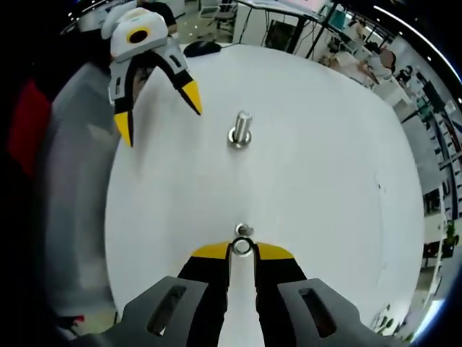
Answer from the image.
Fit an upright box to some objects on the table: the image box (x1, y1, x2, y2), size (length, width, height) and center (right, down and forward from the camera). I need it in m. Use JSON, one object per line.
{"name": "silver metal bolt", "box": [228, 111, 253, 148], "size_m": [0.033, 0.028, 0.067], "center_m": [0.013, -0.059, 0.213]}

